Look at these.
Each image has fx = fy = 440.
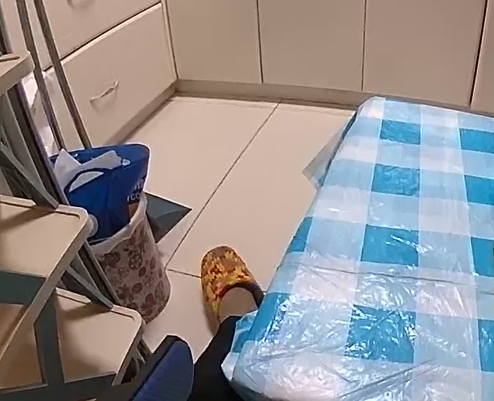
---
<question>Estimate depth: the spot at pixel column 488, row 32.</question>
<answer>about 111.4 centimetres</answer>
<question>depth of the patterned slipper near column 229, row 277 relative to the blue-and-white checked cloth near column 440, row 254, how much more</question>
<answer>about 44.5 centimetres</answer>
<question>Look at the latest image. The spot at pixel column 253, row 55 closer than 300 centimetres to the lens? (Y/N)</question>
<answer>Y</answer>
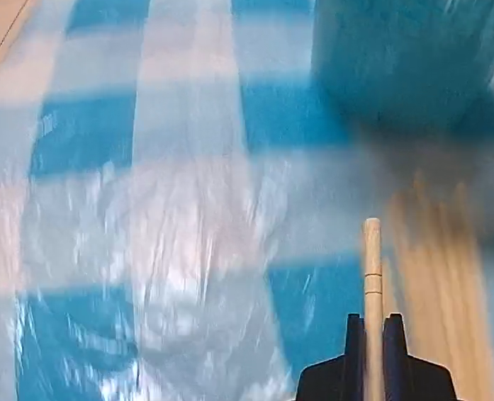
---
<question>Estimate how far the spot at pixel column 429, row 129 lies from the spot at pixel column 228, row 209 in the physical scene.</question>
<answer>about 11.8 centimetres</answer>
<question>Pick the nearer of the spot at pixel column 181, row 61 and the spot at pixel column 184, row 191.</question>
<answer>the spot at pixel column 184, row 191</answer>
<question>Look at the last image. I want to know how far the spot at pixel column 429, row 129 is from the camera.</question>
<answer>about 22.3 centimetres</answer>
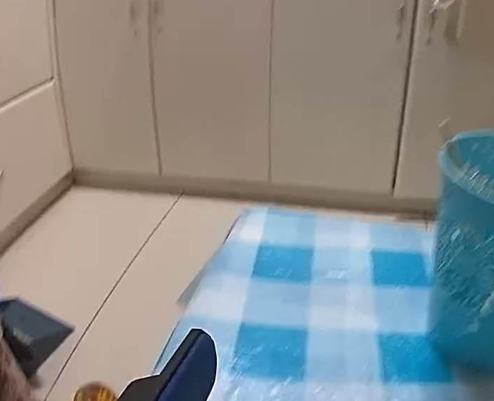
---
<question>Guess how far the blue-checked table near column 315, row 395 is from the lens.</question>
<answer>about 29.0 centimetres</answer>
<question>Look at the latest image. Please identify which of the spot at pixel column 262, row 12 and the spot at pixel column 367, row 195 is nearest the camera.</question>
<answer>the spot at pixel column 262, row 12</answer>
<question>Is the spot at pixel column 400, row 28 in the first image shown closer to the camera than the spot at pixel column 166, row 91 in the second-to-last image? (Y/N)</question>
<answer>N</answer>
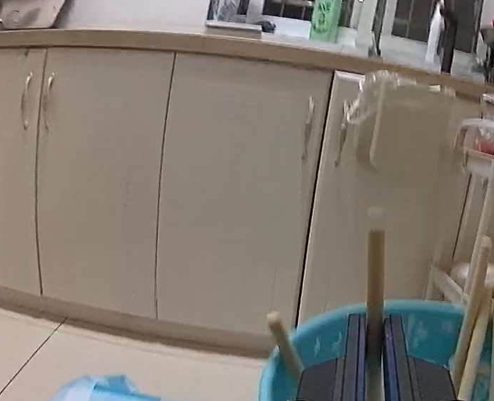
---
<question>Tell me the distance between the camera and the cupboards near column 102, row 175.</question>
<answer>about 106.5 centimetres</answer>
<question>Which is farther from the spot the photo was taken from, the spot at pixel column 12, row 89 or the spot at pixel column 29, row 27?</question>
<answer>the spot at pixel column 29, row 27</answer>
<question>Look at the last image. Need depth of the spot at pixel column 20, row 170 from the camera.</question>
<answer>about 109.1 centimetres</answer>
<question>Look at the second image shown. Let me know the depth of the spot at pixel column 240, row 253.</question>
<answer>about 18.7 centimetres</answer>
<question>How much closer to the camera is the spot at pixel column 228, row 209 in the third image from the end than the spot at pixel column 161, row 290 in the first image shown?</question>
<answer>74.3 centimetres</answer>
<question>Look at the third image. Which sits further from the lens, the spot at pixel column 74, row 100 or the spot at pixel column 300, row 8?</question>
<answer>the spot at pixel column 74, row 100</answer>
